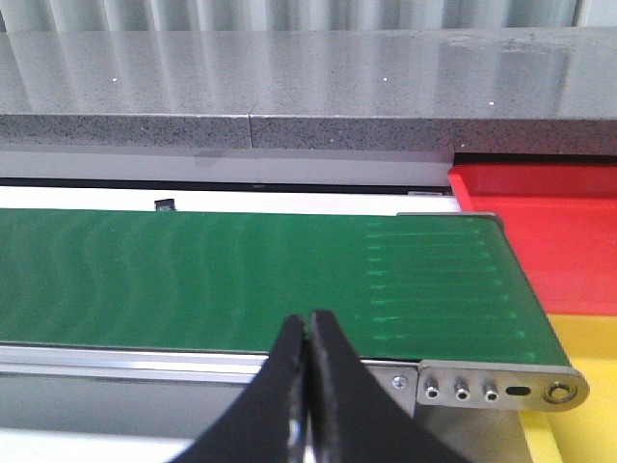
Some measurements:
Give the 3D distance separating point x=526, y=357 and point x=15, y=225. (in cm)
37
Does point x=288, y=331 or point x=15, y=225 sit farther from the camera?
point x=15, y=225
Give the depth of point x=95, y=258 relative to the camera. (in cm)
33
